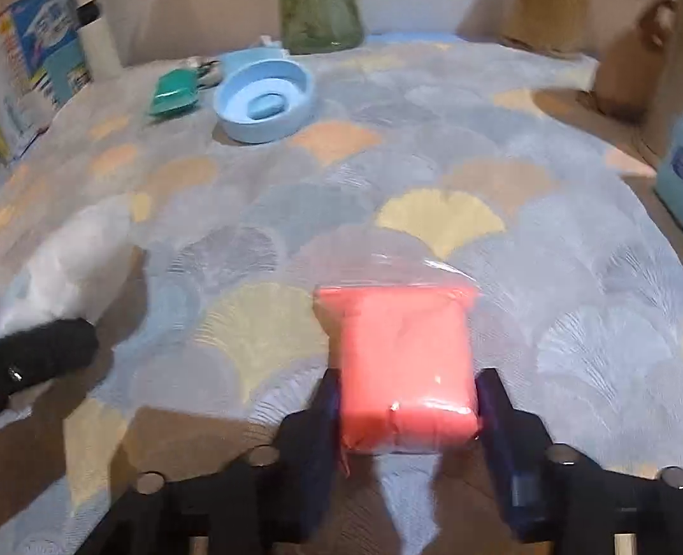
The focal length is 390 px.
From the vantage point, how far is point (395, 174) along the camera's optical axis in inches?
7.76

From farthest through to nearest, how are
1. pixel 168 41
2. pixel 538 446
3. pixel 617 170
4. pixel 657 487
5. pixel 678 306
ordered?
1. pixel 168 41
2. pixel 617 170
3. pixel 678 306
4. pixel 538 446
5. pixel 657 487

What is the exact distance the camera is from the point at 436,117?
23.3 centimetres

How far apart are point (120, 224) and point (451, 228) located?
14.1 cm

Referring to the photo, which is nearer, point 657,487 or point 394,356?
point 657,487

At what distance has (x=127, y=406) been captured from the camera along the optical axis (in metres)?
0.133

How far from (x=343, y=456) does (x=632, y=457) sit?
0.095 meters

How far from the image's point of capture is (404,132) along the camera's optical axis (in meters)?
0.224

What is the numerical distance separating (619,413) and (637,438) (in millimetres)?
12

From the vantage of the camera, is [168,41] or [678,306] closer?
[678,306]

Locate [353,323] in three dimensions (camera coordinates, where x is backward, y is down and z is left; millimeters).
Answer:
(-118, 14, -3)

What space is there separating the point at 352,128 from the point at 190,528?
0.737 ft

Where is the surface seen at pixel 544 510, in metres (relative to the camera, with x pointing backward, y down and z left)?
(-0.059, 0.046, -0.037)

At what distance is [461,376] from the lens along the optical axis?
0.102 m

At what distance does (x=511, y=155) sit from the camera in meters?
0.198

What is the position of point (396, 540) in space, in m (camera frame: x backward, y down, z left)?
(-0.094, 0.075, -0.013)

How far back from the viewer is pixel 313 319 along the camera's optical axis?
14.7 centimetres

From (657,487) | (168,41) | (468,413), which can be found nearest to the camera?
(657,487)

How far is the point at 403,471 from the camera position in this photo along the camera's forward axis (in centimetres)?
10.7

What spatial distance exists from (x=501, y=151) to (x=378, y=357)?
0.501ft

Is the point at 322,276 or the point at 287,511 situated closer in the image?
the point at 287,511

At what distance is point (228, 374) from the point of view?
137 mm

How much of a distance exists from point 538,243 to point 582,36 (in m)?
0.314
